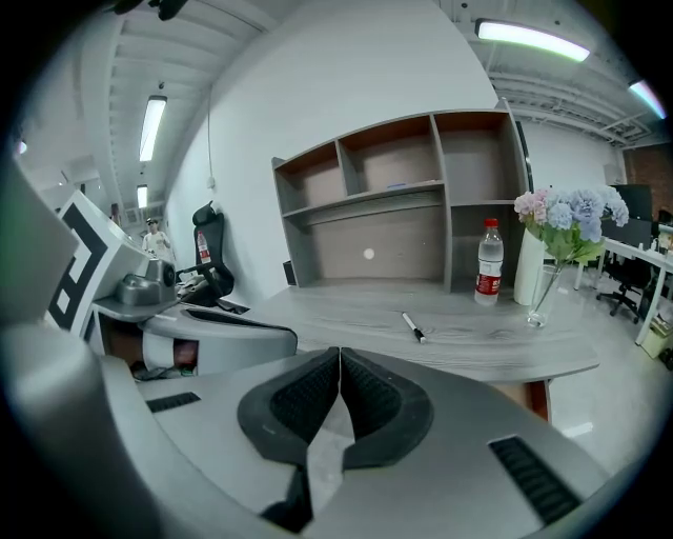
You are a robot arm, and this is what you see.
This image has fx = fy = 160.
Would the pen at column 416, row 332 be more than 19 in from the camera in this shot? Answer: Nope
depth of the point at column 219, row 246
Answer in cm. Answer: 111.2 cm
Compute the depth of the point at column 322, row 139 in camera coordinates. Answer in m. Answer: 0.595 m
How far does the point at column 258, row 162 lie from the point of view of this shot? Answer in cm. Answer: 80.4 cm
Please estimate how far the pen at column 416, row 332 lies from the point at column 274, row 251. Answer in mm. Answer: 902 mm
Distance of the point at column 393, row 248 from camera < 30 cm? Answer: Nope
